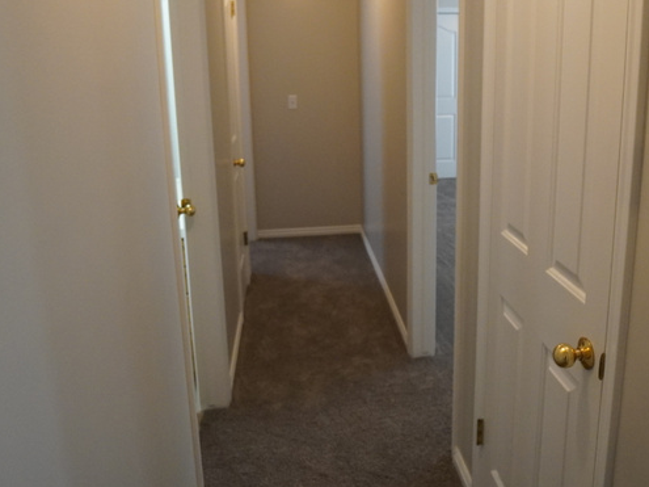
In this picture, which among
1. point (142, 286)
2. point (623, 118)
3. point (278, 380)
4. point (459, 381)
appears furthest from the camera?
point (278, 380)

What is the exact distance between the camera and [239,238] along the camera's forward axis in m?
3.51

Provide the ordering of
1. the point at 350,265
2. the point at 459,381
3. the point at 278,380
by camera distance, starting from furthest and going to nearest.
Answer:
1. the point at 350,265
2. the point at 278,380
3. the point at 459,381

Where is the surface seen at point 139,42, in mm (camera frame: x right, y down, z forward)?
(-413, -461, 1331)

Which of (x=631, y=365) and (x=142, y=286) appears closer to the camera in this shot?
(x=631, y=365)

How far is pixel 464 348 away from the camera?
2.02 meters

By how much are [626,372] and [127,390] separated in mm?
949

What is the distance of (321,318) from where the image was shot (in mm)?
3458

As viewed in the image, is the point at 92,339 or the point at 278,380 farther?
the point at 278,380

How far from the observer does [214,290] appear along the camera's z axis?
8.09 ft

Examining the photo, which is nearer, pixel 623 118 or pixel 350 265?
pixel 623 118

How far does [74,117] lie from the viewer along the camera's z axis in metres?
0.94

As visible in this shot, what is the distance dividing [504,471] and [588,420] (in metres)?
0.63

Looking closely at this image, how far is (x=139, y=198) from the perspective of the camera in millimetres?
1319

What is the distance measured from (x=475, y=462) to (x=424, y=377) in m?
0.82

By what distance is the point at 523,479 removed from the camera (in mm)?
1587

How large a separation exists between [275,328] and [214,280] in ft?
3.23

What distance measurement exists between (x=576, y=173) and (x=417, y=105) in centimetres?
153

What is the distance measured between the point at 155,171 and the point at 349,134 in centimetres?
333

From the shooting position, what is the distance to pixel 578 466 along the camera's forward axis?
4.09 feet

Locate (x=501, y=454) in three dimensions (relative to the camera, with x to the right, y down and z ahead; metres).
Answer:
(0.53, 0.61, 1.75)

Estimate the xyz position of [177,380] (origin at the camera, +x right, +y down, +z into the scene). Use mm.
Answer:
(-388, 361, 1711)

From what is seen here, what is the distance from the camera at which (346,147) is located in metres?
4.70
